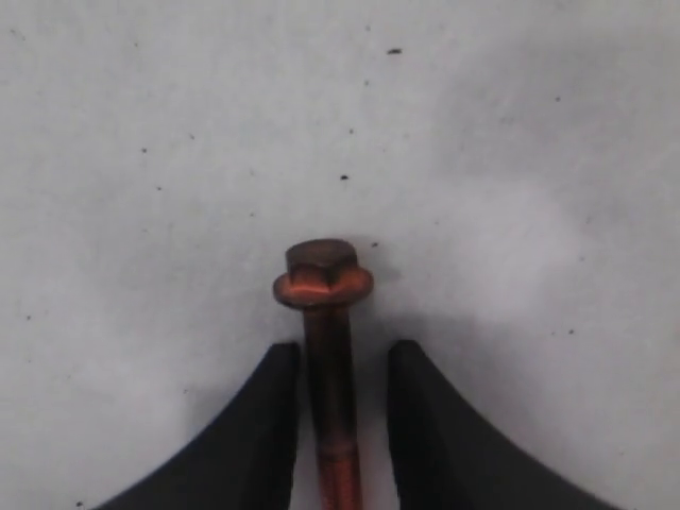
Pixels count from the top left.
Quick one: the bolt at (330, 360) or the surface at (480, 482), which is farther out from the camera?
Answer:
the bolt at (330, 360)
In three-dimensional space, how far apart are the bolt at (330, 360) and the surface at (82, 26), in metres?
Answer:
0.081 m
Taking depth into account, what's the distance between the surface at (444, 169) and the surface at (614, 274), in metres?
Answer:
0.042 m
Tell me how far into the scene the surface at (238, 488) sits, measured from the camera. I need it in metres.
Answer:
0.064 m
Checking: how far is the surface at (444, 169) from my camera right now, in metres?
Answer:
0.105 m
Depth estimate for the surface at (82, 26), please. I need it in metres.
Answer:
0.102 m
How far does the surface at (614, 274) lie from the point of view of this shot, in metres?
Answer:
0.108 m
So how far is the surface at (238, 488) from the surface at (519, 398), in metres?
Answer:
0.074 m
